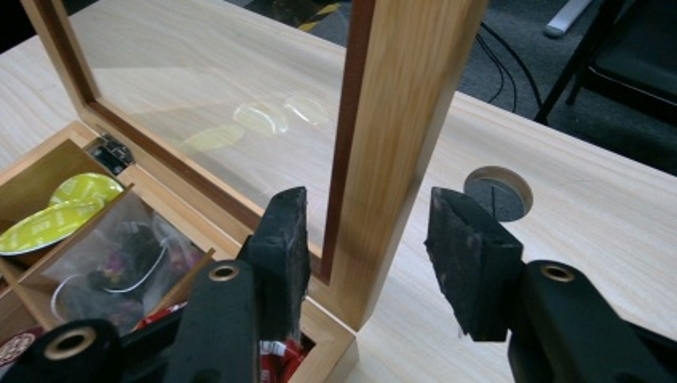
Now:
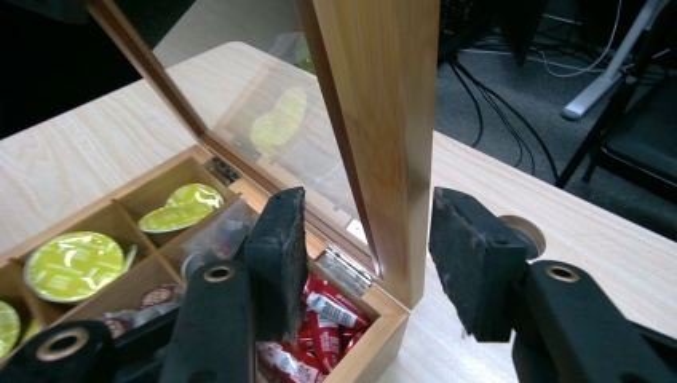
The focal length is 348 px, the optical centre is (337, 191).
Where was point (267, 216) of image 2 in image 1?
on the gripper
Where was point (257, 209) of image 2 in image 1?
[154, 206]
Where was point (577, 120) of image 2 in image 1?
[560, 37]
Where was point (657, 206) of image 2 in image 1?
[641, 123]
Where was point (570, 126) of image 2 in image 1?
[553, 45]
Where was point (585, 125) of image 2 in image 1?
[569, 42]
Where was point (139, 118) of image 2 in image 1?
[34, 88]
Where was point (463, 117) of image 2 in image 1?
hidden
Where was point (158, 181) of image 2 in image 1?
[27, 177]
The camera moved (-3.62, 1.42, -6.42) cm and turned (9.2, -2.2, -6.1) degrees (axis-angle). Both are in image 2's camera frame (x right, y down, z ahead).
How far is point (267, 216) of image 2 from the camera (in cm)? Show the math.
Match in image 1: it moves with the camera, so can't triangulate
Estimated depth ≈ 8.2 cm
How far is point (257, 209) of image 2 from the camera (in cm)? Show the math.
Match in image 1: (154, 206)
Lens distortion: small
Without the rotation = (154, 206) rotated by (-9.2, 2.2, 6.1) degrees = (165, 243)
Disparity in x = 165 - 257 = -92 px
Pixels from centre = 165 - 337 = -172 px
Depth = (focal length · move right - pixels from centre · move ahead) / disparity = (348 · (-3.62) - (-172) · (-6.42)) / (-92) = (-1259.76 - 1104.24) / (-92) = -2364 / (-92) = 25.7 cm
